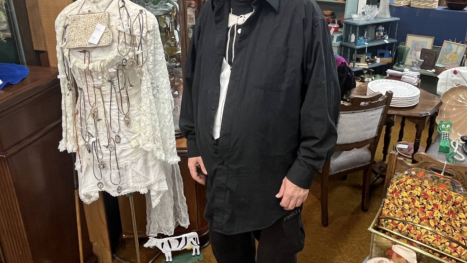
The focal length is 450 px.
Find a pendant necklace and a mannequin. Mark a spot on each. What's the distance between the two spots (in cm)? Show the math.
Pendant necklace: at (117, 112), depth: about 173.4 cm
Mannequin: at (119, 108), depth: about 173.2 cm
Gap in the image plane: about 2.0 cm
Depth gap = 173.4 - 173.2 = 0.2 cm
Straight-line distance = sqrt(gap in the image plane^2 + depth gap^2) = sqrt(2.0^2 + 0.2^2) = 2.0 cm
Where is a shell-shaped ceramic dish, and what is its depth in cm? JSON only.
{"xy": [466, 110], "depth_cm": 237.3}
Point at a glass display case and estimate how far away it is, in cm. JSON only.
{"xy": [162, 0], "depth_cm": 195.9}
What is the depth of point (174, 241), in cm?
218.9
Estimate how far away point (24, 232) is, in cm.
178.5
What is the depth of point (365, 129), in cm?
239.7
